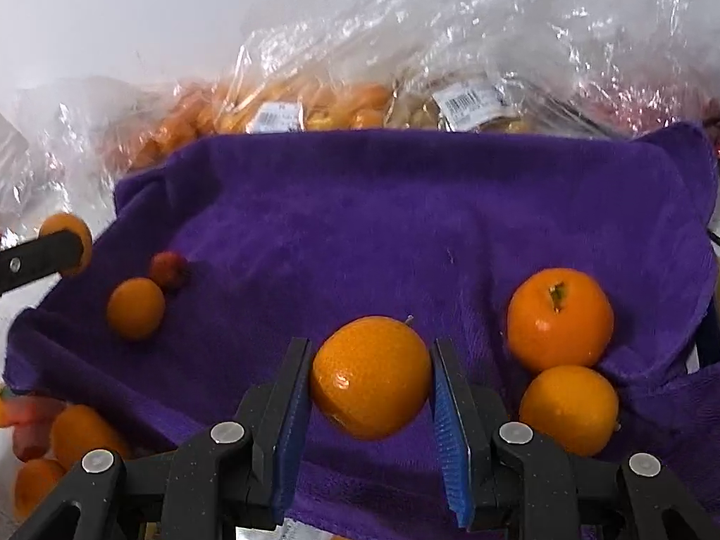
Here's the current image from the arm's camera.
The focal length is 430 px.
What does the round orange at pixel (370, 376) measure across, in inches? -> My estimate is 1.2 in.
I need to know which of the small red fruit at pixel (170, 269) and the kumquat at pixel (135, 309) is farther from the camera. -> The small red fruit lies farther out.
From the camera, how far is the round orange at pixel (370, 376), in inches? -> Roughly 3.9 in from the viewpoint.
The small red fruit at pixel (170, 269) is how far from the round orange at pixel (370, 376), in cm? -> roughly 17.5 cm
